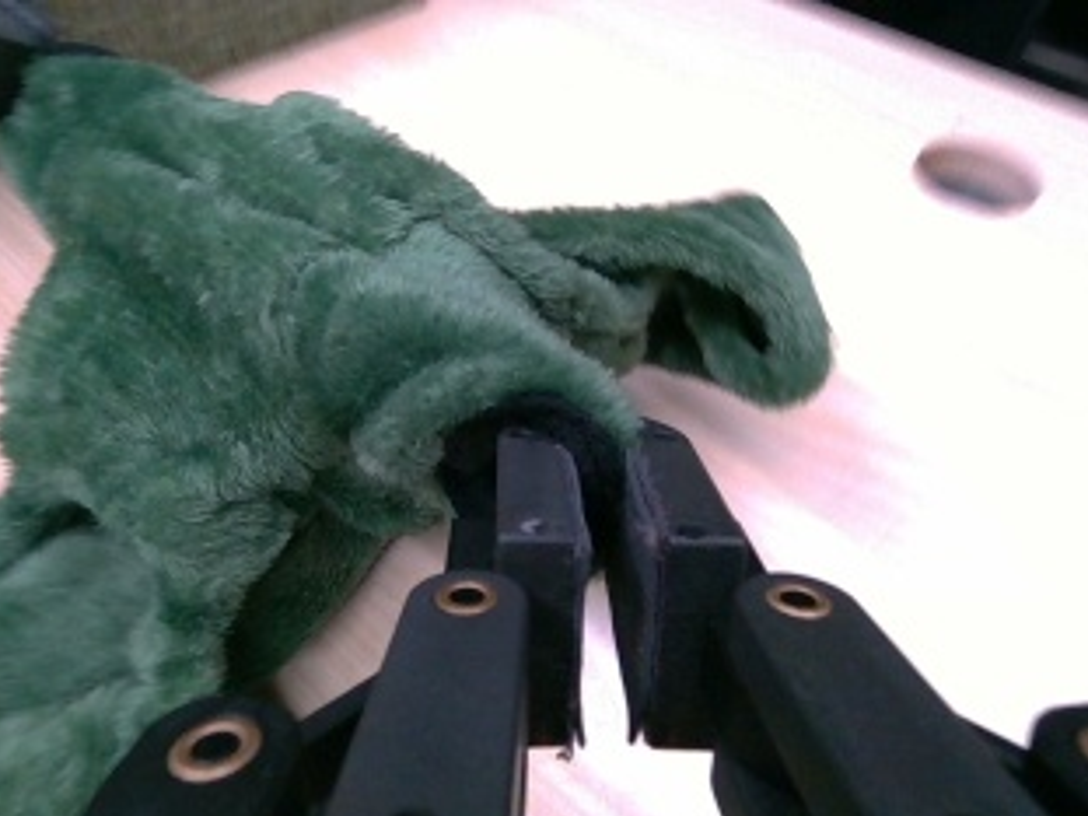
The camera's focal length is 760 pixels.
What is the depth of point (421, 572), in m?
0.208
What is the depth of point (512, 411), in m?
0.100
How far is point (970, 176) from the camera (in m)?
0.328
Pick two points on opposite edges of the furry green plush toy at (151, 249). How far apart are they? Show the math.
True size ≈ 13.8 cm
Endpoints: (40, 61), (352, 588)
Size in pixels = √((352 - 40)² + (588 - 61)²) = 612 px
